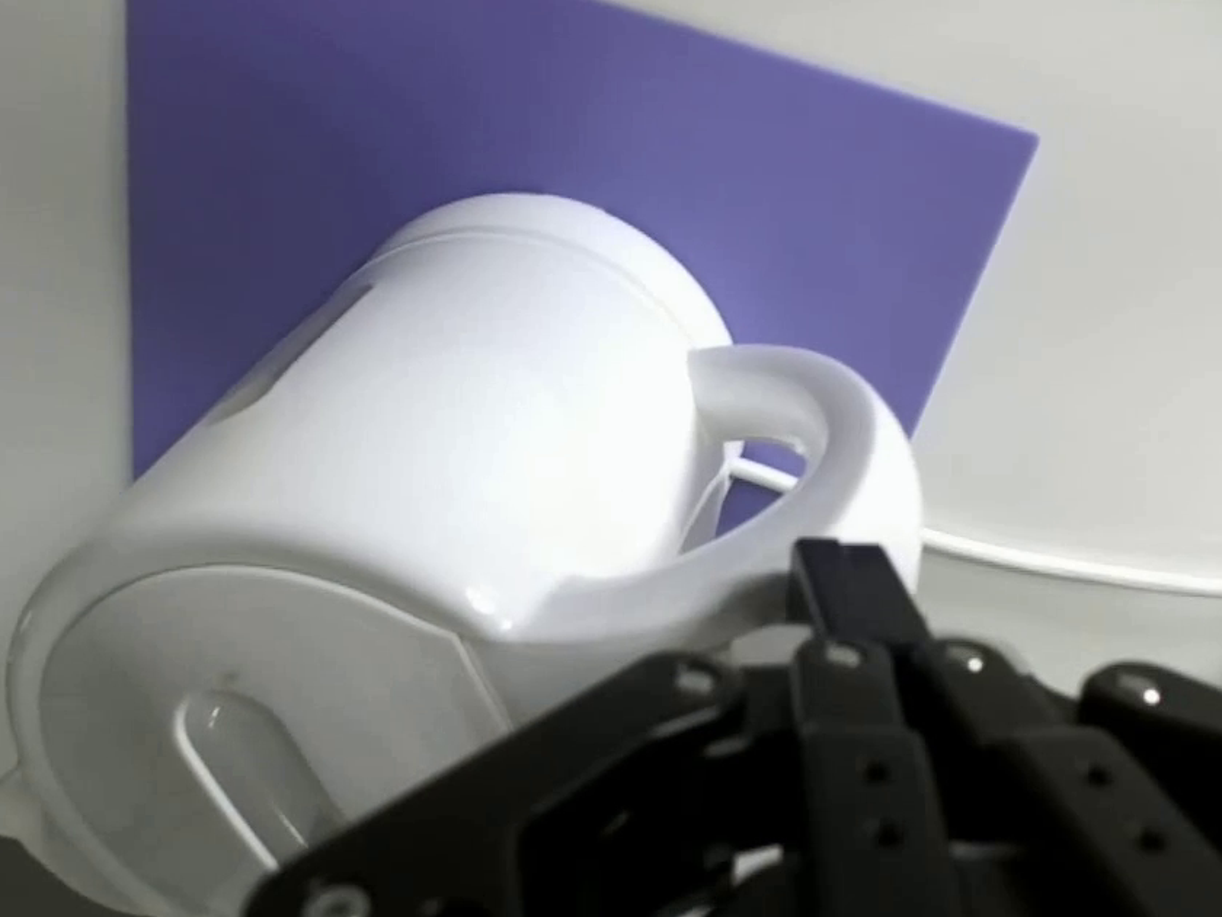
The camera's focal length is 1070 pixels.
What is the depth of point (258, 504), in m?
0.177
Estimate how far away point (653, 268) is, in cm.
30.7
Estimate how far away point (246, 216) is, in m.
0.336
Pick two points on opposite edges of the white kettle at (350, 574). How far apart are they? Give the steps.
Physical size ≈ 18.3 cm
Edge pixels: (21, 759), (760, 346)
Apparent size = √((760 - 21)² + (759 - 346)²) = 847 px
